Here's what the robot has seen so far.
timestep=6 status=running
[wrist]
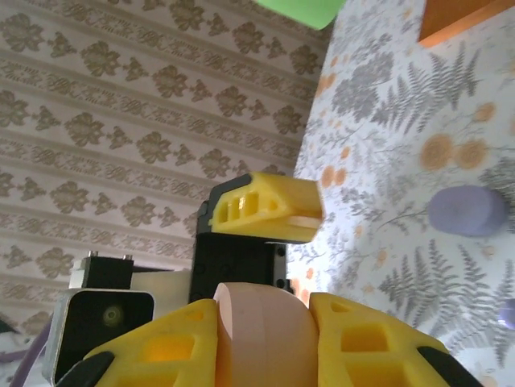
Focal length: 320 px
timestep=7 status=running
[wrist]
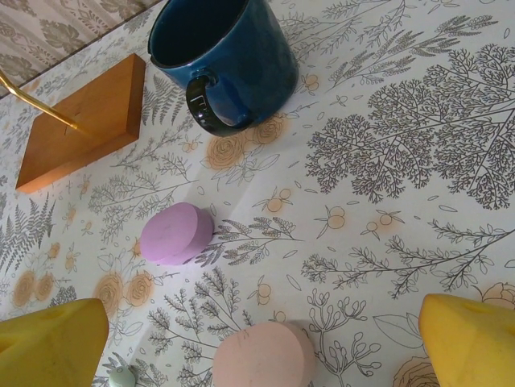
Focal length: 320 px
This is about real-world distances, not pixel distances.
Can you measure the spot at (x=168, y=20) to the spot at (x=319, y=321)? roughly 0.24 m
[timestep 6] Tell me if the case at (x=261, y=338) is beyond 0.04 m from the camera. yes
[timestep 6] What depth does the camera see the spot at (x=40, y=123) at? roughly 0.60 m
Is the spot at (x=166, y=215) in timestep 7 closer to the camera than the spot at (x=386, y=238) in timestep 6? yes
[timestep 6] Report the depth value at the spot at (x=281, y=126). roughly 0.74 m
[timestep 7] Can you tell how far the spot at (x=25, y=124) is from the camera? roughly 0.52 m
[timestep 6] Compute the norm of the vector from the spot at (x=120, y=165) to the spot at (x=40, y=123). roughly 0.17 m
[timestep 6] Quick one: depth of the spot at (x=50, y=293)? roughly 0.65 m
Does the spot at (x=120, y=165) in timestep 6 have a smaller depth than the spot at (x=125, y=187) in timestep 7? no
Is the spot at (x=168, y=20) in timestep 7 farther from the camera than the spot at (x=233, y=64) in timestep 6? no
